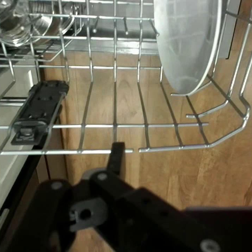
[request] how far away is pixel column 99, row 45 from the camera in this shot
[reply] 31.9in, roughly.
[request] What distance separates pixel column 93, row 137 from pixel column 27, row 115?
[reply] That's roughly 35.0in.
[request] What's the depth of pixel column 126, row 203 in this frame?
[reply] 3.5in, roughly.
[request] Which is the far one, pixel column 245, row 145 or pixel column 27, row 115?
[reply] Farther: pixel column 245, row 145
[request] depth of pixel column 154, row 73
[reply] 42.2in from the camera.
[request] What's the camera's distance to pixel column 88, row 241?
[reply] The camera is 64.1in from pixel column 88, row 241.
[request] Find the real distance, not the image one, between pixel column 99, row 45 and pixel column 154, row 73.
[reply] approx 13.1in
